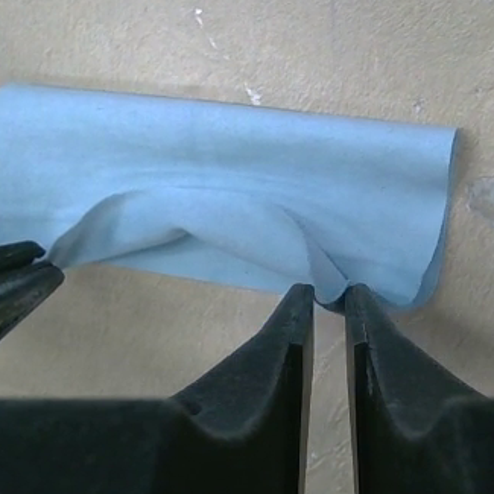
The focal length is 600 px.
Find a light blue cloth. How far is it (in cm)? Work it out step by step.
Location: (224, 193)
Opposite edges: (206, 280), (226, 103)
Size in the image = √((226 − 206)² + (280 − 103)²) = 178 px
Physical size ≈ 5.4 cm
Depth = focal length × physical size ÷ size in the image = 600 × 5.4 ÷ 178 = 18.2 cm
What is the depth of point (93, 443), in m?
0.03
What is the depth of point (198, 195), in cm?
16.8
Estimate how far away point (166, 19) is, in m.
0.17
